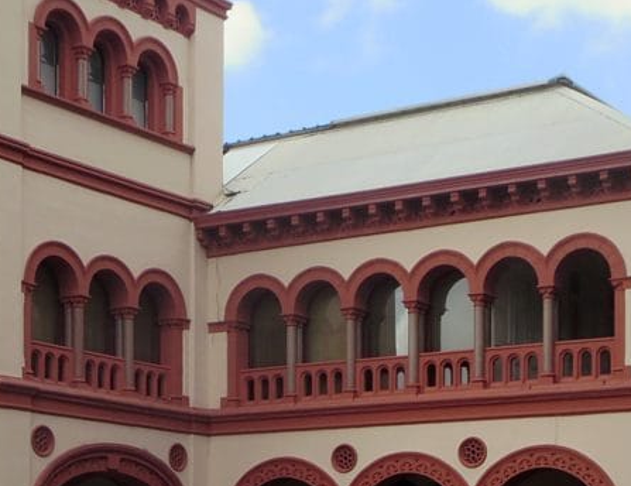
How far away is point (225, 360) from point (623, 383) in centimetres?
736

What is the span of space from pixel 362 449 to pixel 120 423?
3942 mm

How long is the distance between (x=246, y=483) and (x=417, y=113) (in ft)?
25.9

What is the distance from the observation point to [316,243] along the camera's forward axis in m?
29.6

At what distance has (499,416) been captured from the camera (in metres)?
27.3

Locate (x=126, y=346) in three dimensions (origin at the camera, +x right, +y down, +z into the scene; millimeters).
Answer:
(-3118, 1711, 28854)

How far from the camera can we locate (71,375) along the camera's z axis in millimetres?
27561

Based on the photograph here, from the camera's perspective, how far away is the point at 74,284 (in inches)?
1093

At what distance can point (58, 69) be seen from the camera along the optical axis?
93.4 feet

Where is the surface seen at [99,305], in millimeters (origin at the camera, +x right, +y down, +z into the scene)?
(-3606, 1049, 29202)

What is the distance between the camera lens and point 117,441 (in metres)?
28.2

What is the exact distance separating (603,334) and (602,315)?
0.98 feet

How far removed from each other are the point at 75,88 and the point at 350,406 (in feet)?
22.4

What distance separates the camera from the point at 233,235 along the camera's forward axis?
30.3 meters

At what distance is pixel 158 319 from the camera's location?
1189 inches

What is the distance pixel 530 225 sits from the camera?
2746cm

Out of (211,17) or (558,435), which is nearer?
(558,435)

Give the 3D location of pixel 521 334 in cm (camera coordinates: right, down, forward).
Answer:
(338, 149, 2901)

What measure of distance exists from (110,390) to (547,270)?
7.25 metres
